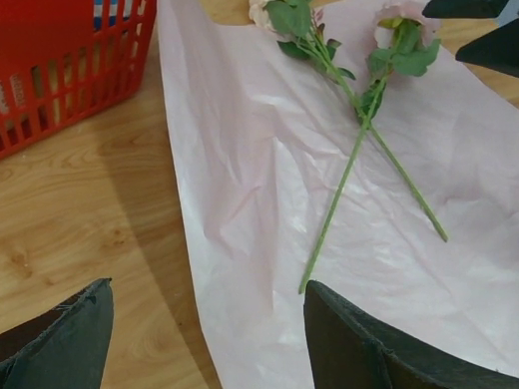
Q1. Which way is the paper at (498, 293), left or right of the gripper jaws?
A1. Right

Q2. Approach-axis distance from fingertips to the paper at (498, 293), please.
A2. 15.6 cm

